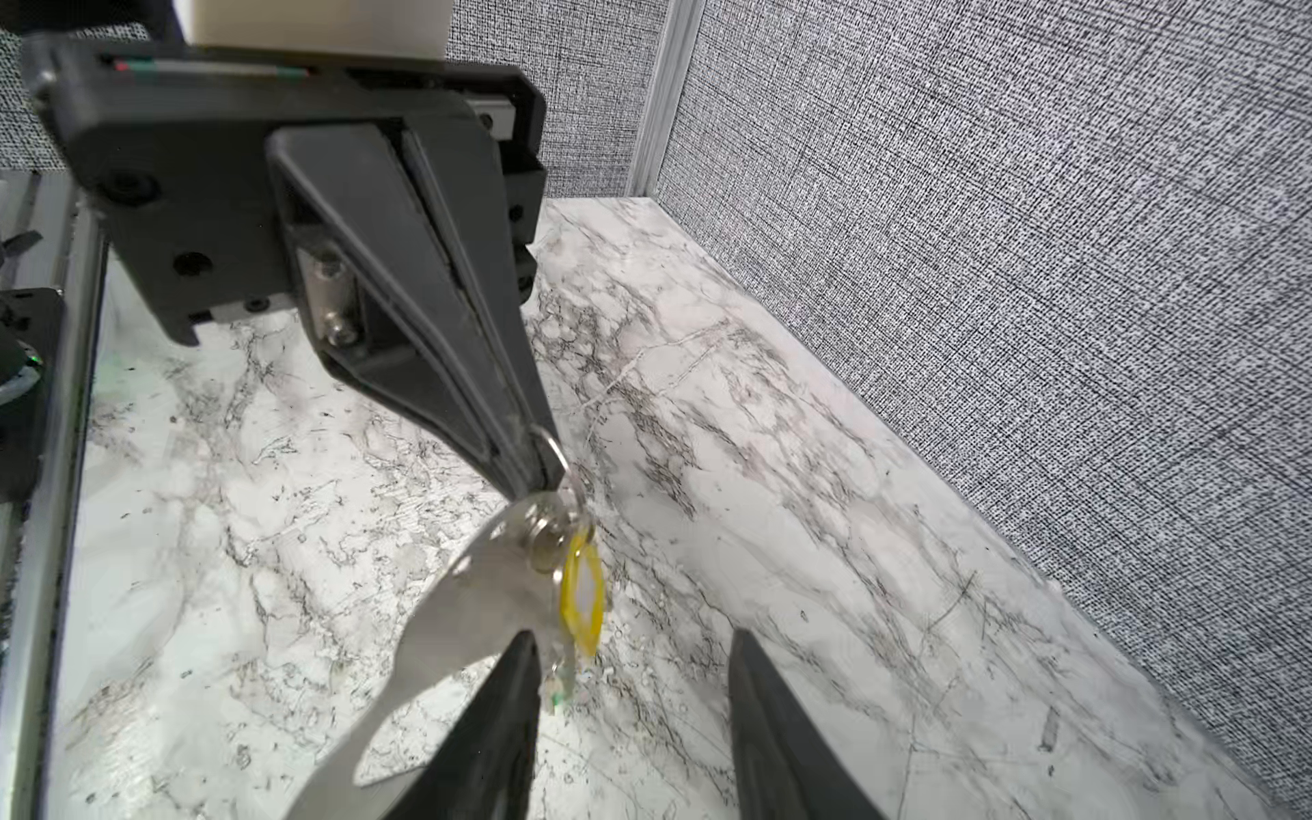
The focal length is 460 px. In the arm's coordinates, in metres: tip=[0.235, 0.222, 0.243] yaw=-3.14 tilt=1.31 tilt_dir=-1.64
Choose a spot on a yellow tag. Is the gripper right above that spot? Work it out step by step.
Yellow tag: at (581, 582)
Going straight down, the gripper lands: below the picture
Offset right in the picture ≈ -0.011 m
Offset up in the picture ≈ 0.014 m
Picture right, in the arm's axes = (cos(yaw), sin(yaw)) = (cos(-3.14), sin(-3.14)) = (-1.000, -0.002)
Picture up, in the arm's axes = (-sin(yaw), cos(yaw)) = (0.002, -1.000)
Move = offset right × picture right + offset up × picture up = -0.011 × (-1.000, -0.002) + 0.014 × (0.002, -1.000) = (0.011, -0.014) m
New position = tip + move = (0.235, 0.222) + (0.011, -0.014) = (0.246, 0.208) m
Length of the move = √(0.011² + (-0.014)²) = 0.018 m
Lined up (within 0.02 m)? 0.018 < 0.02, so yes
